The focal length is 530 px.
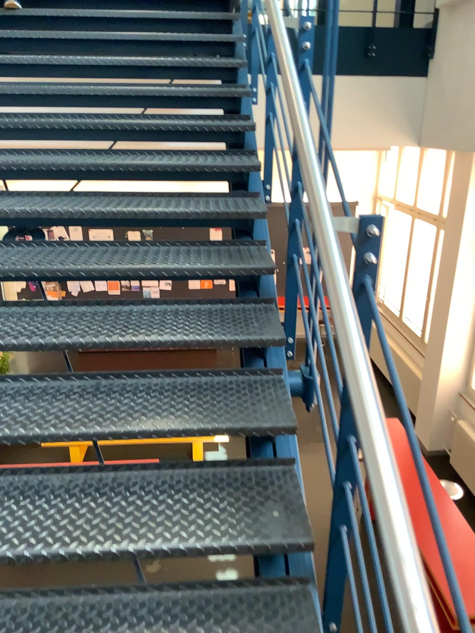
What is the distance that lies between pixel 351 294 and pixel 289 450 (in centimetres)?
74

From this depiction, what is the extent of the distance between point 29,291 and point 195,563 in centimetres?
121

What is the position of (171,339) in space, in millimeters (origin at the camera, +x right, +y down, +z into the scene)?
(-226, 101, 1807)

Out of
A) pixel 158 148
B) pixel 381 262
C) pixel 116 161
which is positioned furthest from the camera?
pixel 158 148

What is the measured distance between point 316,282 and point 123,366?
28.4 inches

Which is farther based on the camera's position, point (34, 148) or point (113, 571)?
point (34, 148)

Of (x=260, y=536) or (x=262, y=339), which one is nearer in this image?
(x=260, y=536)

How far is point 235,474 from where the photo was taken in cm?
163

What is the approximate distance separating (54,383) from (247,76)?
2.20 metres

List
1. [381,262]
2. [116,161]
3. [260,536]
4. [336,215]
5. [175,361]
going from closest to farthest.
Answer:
[381,262]
[336,215]
[260,536]
[175,361]
[116,161]

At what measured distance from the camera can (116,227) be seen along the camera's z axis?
2.23 m

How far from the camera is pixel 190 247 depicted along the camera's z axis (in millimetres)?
2182

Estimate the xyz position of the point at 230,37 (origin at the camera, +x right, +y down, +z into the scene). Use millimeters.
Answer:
(-42, -1794, 3459)

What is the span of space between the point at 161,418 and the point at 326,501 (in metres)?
0.55

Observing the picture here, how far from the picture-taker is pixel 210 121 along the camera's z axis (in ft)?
9.48

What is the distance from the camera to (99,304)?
2.03 meters

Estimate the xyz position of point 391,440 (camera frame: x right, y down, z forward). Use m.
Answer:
(0.23, 0.19, 0.77)

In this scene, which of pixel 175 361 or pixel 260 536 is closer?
pixel 260 536

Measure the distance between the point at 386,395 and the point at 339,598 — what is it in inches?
30.5

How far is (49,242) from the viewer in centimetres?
217

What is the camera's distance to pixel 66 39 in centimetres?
341

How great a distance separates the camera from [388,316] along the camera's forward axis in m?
1.15

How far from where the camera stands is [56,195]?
229cm
